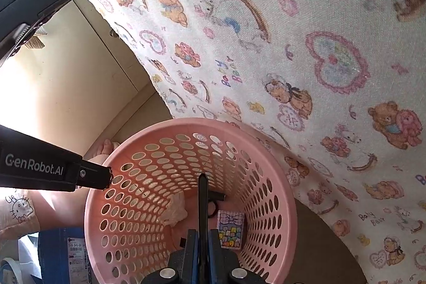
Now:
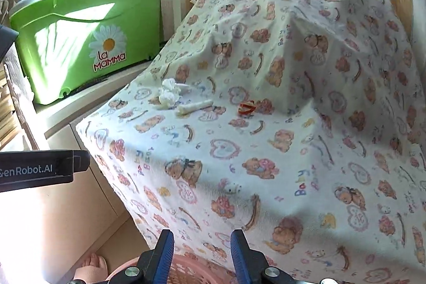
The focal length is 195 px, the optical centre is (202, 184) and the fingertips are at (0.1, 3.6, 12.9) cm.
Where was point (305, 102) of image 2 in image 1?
out of view
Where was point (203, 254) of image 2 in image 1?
[258, 117]
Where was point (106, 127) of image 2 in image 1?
out of view
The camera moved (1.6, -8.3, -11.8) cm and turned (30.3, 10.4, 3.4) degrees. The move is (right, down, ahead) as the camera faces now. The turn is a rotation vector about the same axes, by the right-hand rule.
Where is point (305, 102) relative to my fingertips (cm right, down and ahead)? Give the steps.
In image 1: out of view, so can't triangulate
Depth ≈ 23.8 cm
Right of the camera ≈ 15.1 cm
Down from the camera ≈ -12.1 cm
From the fingertips = (right, down, depth) - fingertips = (15.1, -12.1, 23.8) - (0.1, 3.6, 12.9) = (15.0, -15.7, 10.9) cm
Would the fingertips close on that exact spot? no
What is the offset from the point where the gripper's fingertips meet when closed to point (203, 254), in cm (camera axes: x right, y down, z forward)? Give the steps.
In image 1: (258, 117)
Lens distortion: too large to triangulate
Depth ≈ 30.7 cm
Right of the camera ≈ 0.2 cm
Down from the camera ≈ 11.6 cm
From the fingertips = (right, down, depth) - fingertips = (0.2, 11.6, 30.7) - (0.1, 3.6, 12.9) = (0.1, 8.0, 17.8) cm
Would the fingertips close on that exact spot? no
